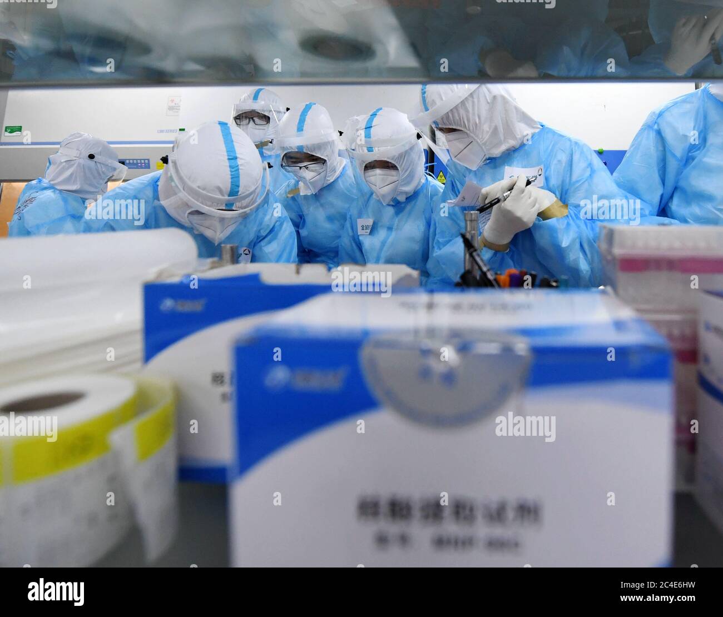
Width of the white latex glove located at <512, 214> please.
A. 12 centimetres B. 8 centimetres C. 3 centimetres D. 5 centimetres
A
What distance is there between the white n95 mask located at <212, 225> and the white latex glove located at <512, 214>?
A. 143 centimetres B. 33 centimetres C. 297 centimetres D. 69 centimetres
D
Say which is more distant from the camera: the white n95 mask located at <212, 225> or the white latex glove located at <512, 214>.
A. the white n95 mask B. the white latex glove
A
